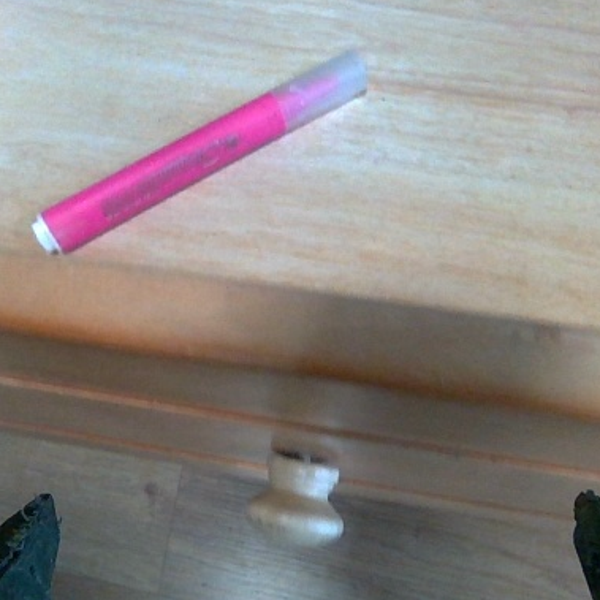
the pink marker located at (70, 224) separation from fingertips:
14.8 centimetres.
